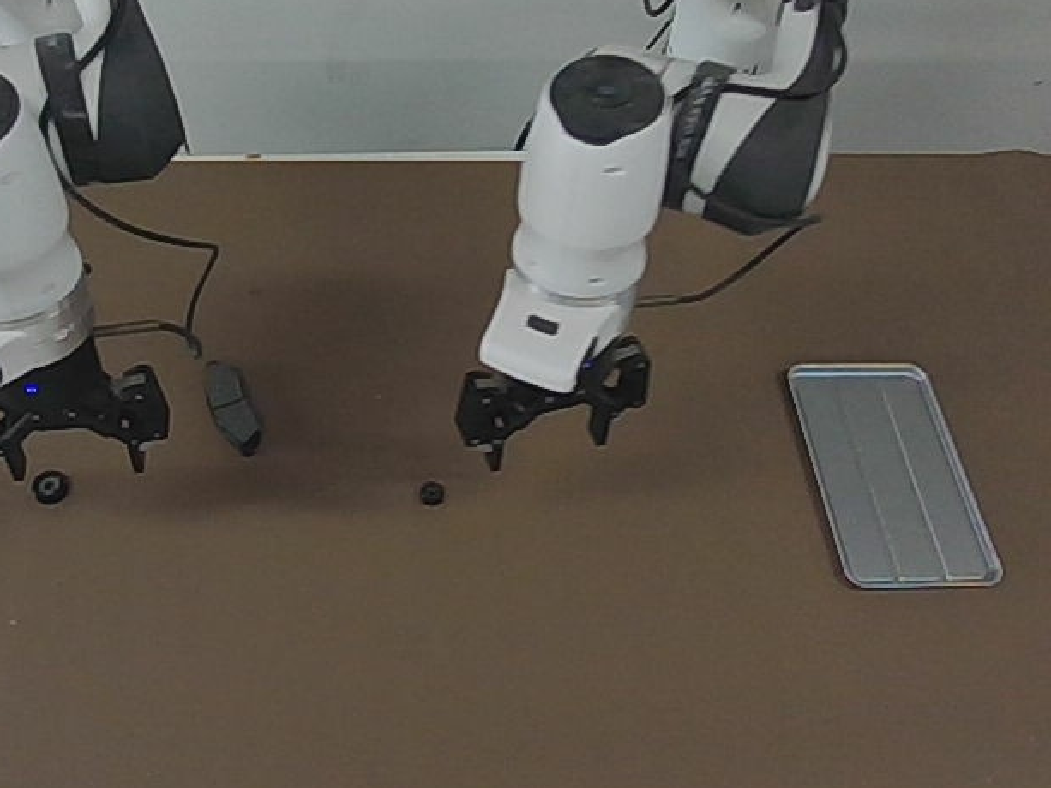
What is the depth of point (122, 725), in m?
0.86
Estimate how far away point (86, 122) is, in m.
0.66
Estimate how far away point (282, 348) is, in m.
1.08
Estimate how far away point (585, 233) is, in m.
0.64
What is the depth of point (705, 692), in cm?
87.9
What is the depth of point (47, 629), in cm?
90.1
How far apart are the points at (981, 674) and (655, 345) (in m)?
0.41
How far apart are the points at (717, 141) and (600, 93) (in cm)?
9.8
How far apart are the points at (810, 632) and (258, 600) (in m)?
0.48
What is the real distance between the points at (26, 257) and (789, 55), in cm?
49.3
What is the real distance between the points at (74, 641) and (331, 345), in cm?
38.0
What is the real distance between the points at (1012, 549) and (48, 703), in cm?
85.9
